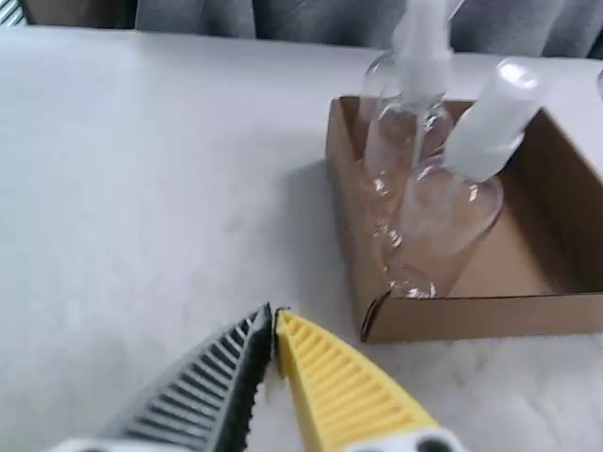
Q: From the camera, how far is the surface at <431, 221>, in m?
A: 0.192 m
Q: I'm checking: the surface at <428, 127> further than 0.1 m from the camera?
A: yes
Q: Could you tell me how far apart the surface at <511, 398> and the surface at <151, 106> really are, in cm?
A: 31.4 cm
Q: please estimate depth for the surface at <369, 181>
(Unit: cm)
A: 24.3 cm
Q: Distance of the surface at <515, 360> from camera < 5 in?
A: no
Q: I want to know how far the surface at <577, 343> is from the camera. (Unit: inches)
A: 9.3 in
